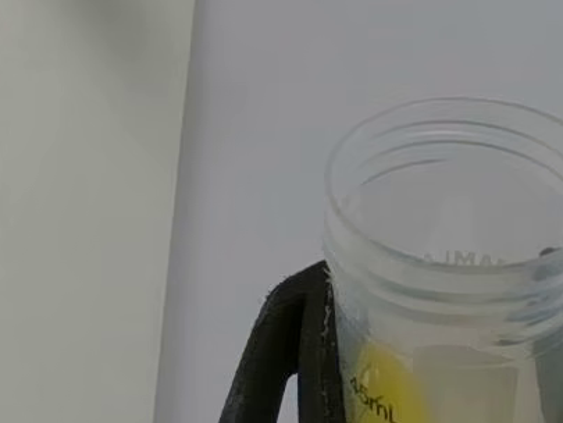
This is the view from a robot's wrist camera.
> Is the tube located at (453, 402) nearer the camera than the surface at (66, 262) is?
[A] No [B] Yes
[B] Yes
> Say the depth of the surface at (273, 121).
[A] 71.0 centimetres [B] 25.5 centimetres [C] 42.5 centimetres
[C] 42.5 centimetres
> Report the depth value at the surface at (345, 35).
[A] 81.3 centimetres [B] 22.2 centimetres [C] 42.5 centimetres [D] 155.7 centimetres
[C] 42.5 centimetres
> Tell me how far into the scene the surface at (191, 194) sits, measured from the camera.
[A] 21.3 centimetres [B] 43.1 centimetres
[B] 43.1 centimetres
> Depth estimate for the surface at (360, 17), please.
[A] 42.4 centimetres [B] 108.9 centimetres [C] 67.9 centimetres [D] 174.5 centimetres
[A] 42.4 centimetres
